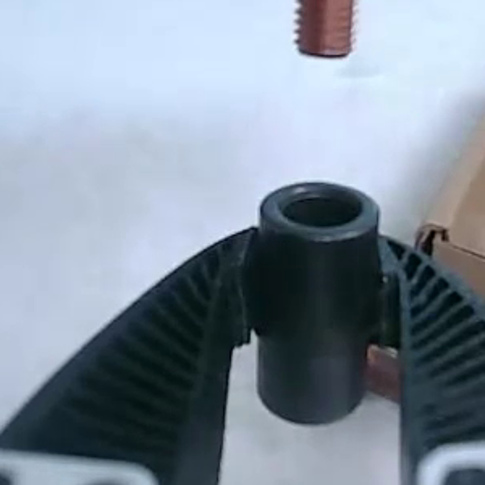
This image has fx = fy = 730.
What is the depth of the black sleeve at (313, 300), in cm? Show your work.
Physical size ≈ 4.0 cm
Edges: (309, 183), (319, 424)
Apparent size = √((319 − 309)² + (424 − 183)²) = 241 px
Distance = focal length × physical size ÷ apparent size = 730 × 4.0 ÷ 241 = 12.1 cm
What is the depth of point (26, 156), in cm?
24.7
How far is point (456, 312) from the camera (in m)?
0.11
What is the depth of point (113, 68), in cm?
30.0
